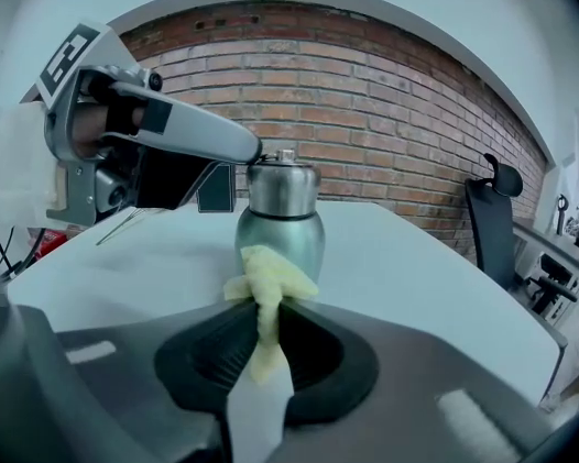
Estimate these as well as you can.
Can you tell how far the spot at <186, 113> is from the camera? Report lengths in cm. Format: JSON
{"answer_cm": 6.9}
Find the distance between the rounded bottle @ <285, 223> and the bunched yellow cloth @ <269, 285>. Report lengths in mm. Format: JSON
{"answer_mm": 40}
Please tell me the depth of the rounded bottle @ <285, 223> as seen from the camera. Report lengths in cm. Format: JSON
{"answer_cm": 10.6}
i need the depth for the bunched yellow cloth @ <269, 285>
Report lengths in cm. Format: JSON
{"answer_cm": 10.3}
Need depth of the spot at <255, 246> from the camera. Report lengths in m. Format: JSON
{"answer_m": 0.120}
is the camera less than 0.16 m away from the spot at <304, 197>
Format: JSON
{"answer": true}
